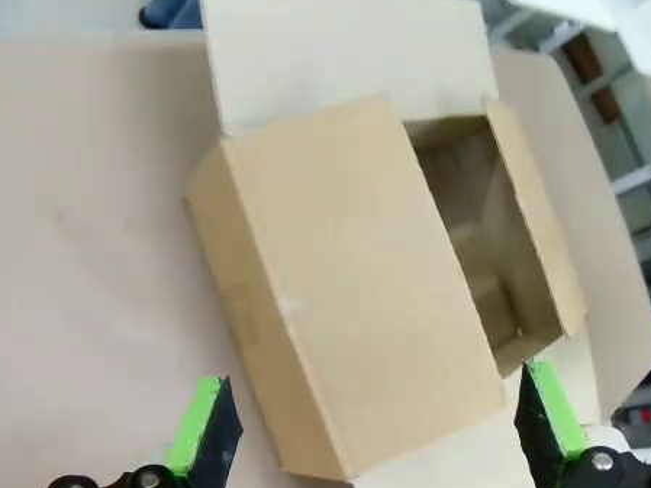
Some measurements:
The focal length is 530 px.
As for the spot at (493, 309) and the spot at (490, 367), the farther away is the spot at (493, 309).
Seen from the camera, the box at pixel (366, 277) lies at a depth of 34.8 centimeters.
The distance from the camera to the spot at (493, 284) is 60.5 centimeters.
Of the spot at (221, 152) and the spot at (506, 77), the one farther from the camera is the spot at (506, 77).
